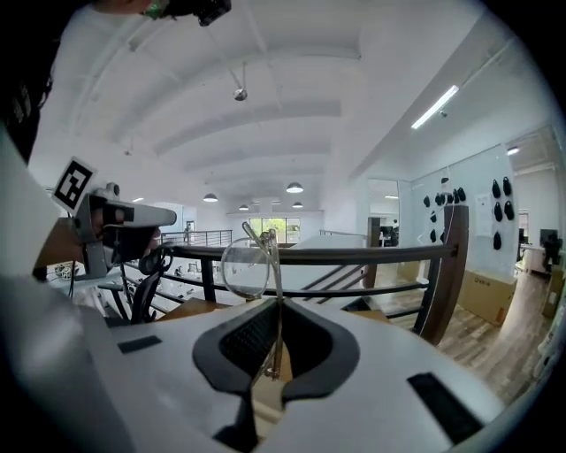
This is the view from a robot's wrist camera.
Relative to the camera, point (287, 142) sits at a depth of 344 centimetres.
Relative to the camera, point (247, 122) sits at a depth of 260 centimetres.
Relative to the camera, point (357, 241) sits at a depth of 192 centimetres.
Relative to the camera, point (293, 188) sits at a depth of 374 centimetres.
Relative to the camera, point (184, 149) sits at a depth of 315 centimetres.
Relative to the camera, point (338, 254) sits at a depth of 58 centimetres.
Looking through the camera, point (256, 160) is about 430 centimetres away.
